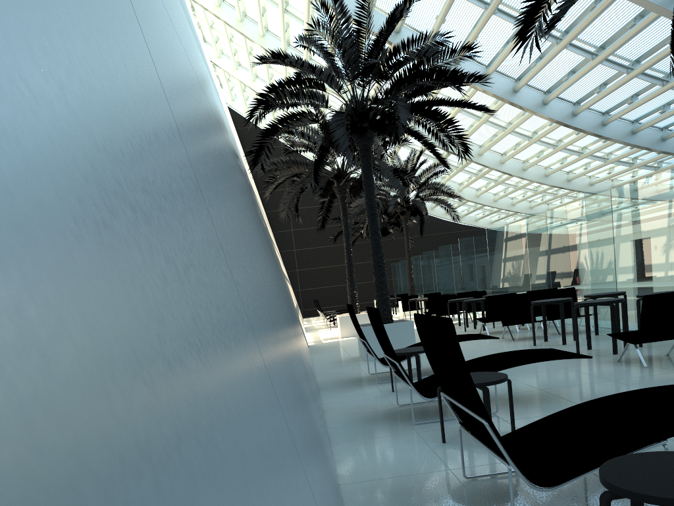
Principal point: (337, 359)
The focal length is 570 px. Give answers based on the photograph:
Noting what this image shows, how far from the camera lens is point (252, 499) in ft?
2.99

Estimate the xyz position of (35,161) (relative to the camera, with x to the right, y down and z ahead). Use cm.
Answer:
(-26, -17, 50)

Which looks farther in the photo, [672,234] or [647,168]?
[647,168]

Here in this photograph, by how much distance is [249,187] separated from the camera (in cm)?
1126

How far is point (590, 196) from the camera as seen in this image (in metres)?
10.7

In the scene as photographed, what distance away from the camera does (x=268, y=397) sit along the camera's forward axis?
1.63 metres

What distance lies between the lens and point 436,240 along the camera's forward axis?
3581 cm

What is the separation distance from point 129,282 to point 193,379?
187 millimetres

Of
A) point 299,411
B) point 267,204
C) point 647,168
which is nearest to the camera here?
point 299,411

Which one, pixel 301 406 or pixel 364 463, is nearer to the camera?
pixel 301 406

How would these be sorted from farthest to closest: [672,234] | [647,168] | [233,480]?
[647,168] → [672,234] → [233,480]

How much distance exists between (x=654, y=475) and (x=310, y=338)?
16.0 meters

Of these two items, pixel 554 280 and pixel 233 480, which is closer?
pixel 233 480

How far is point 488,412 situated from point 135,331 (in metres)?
4.13

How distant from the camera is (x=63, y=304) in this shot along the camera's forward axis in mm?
453

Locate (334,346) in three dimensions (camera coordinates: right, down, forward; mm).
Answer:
(-58, -327, 14441)

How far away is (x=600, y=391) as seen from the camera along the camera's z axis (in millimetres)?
5984

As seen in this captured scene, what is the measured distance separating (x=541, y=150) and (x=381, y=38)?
45.2 feet

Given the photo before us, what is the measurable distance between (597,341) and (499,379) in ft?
20.0

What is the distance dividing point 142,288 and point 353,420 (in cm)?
539

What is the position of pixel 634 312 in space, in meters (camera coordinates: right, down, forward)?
(5.44, -0.86, 10.50)

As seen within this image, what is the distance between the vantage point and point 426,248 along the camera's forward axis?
118ft

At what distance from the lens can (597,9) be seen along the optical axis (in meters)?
12.1
